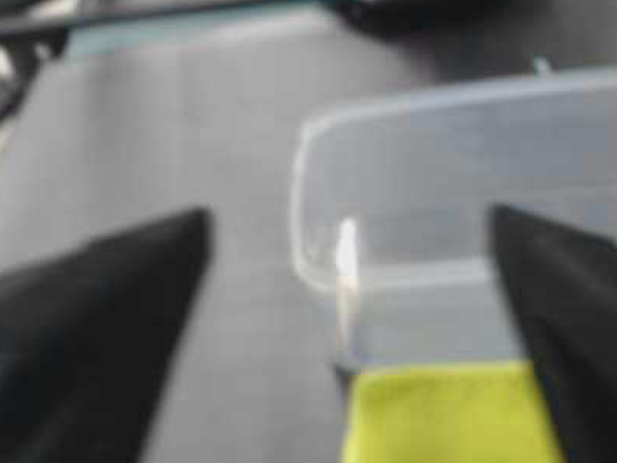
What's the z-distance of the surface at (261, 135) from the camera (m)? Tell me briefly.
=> It's 0.585m away.
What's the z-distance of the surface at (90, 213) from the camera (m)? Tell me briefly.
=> It's 0.547m away.
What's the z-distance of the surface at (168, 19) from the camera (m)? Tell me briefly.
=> It's 0.712m away.
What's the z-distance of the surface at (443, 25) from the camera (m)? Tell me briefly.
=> It's 0.644m away.
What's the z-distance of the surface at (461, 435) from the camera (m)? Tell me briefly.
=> It's 0.388m away.
